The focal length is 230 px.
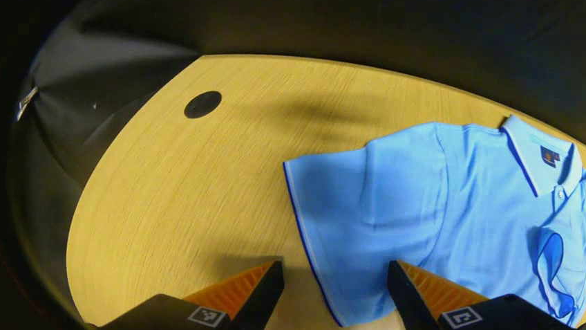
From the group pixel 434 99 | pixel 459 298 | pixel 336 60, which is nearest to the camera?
pixel 459 298

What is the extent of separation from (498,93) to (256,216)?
34.2 cm

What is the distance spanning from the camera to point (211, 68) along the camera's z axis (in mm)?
329

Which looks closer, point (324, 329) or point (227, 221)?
point (324, 329)

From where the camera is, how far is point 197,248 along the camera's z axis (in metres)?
0.181

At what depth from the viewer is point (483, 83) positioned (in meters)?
0.185

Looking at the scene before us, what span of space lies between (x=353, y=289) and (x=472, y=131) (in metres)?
0.223

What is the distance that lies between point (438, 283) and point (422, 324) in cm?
3.6

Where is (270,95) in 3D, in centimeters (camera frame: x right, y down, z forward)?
(-3.1, -9.7, 26.5)

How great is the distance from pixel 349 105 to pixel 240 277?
0.715 ft

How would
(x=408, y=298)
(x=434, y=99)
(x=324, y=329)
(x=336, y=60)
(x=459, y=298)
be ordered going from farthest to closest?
1. (x=336, y=60)
2. (x=434, y=99)
3. (x=324, y=329)
4. (x=408, y=298)
5. (x=459, y=298)

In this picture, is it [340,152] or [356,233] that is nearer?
[356,233]

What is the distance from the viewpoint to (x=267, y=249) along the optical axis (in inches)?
6.77

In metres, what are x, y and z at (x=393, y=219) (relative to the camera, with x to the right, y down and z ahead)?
(0.081, 0.052, 0.163)

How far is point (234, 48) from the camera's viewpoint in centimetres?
31.6

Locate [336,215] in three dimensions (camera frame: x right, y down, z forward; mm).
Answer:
(35, 47, 174)

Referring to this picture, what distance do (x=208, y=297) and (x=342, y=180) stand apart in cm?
14.8

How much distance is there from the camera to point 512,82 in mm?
152

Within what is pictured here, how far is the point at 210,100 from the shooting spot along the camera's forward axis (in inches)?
11.18

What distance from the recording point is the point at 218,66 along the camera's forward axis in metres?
0.329

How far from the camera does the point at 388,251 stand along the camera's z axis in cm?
15.0

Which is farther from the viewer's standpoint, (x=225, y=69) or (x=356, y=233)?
(x=225, y=69)

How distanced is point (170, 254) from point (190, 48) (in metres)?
0.381
